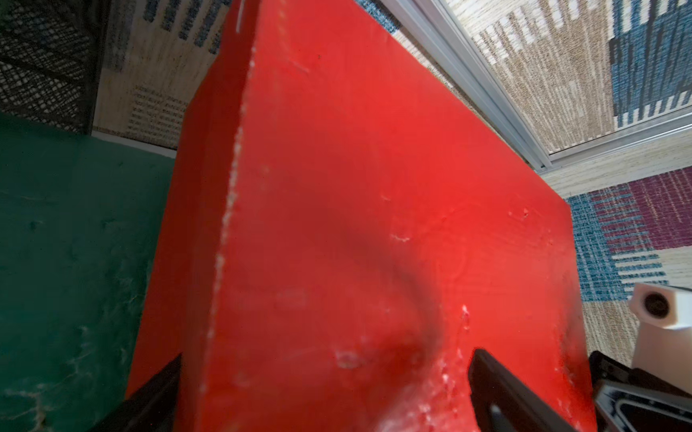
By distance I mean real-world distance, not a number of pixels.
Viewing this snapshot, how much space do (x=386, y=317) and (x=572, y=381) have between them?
0.207 m

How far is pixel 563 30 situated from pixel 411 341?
375 mm

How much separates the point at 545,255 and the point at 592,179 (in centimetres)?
54.9

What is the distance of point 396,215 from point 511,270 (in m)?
0.104

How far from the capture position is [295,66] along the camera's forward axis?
0.285ft

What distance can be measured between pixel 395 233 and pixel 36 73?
376 mm

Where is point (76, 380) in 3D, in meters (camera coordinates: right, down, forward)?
(-0.139, 0.079, 0.136)

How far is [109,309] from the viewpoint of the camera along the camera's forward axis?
0.151m

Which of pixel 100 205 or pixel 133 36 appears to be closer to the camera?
pixel 100 205

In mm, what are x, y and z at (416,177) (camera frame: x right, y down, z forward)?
(31, -16, 120)

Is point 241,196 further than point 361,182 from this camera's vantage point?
No

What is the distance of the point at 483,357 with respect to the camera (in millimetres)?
91

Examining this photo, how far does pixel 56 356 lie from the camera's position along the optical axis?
133 millimetres

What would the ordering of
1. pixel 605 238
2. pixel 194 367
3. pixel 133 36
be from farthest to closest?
pixel 605 238, pixel 133 36, pixel 194 367

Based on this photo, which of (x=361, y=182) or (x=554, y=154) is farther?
(x=554, y=154)

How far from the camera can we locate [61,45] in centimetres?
23.6

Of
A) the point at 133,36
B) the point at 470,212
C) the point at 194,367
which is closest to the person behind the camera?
the point at 194,367

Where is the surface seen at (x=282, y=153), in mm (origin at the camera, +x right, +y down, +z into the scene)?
(-20, -18, 81)

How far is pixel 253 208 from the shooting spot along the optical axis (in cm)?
7.5

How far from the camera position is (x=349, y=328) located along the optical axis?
0.089 metres

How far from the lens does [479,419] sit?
0.303ft

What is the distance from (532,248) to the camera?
0.627 feet

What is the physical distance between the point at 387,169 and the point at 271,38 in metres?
0.059
